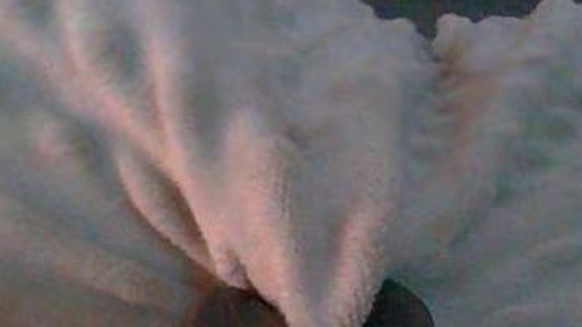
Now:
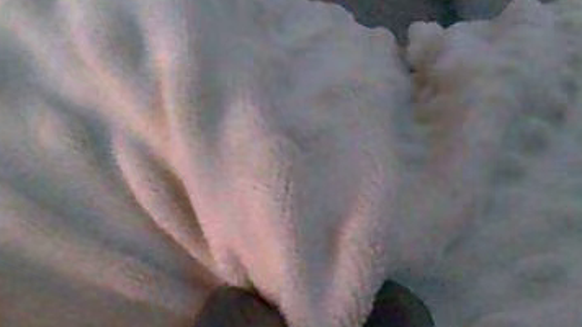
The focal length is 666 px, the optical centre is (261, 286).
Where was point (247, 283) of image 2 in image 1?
moved
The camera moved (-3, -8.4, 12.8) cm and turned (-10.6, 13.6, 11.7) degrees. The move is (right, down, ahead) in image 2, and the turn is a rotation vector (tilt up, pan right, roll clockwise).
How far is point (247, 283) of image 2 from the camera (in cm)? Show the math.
In image 1: it moved, so can't triangulate
Depth ≈ 9.2 cm
